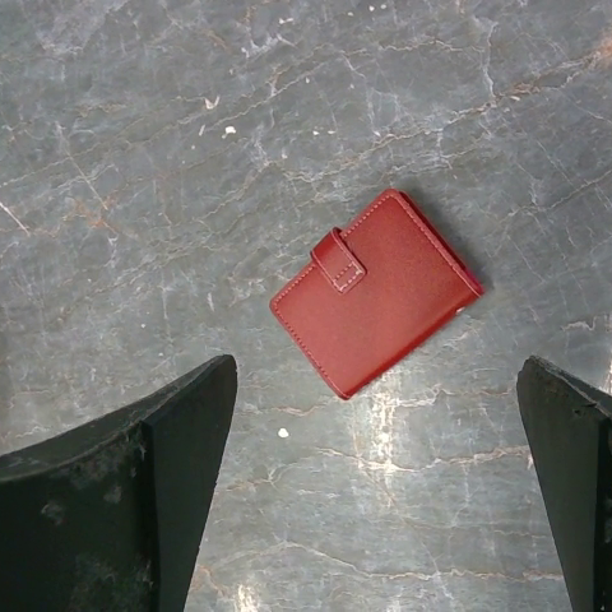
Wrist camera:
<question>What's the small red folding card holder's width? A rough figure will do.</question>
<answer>I'd estimate 106 millimeters.</answer>
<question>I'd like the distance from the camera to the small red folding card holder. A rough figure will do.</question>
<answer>Looks like 280 millimeters.</answer>
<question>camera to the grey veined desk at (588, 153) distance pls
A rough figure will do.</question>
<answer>255 millimeters, roughly.</answer>
